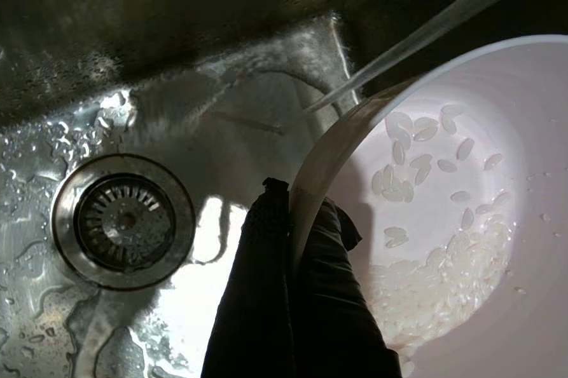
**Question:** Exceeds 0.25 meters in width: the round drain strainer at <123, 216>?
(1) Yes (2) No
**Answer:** 2

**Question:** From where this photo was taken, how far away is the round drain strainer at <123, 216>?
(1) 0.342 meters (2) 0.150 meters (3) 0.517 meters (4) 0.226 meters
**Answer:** 1

